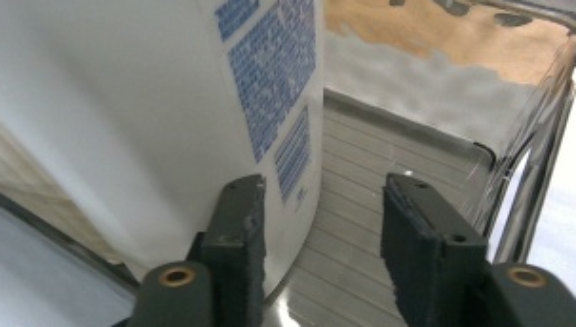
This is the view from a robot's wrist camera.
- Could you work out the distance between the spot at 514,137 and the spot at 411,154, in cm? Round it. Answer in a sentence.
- The distance is about 5 cm.
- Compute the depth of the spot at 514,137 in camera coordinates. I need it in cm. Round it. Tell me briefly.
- 19 cm or so.
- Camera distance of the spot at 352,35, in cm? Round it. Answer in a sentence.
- Its depth is about 20 cm.
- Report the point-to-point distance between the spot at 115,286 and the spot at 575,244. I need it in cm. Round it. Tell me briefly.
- Looks like 20 cm.
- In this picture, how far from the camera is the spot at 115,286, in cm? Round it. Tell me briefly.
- Estimated at 18 cm.
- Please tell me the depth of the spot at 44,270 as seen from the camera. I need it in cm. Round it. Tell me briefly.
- 18 cm, roughly.
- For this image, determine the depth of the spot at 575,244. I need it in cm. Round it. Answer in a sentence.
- It's roughly 18 cm from the lens.
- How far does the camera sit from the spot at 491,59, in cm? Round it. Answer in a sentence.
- The camera is 18 cm from the spot at 491,59.
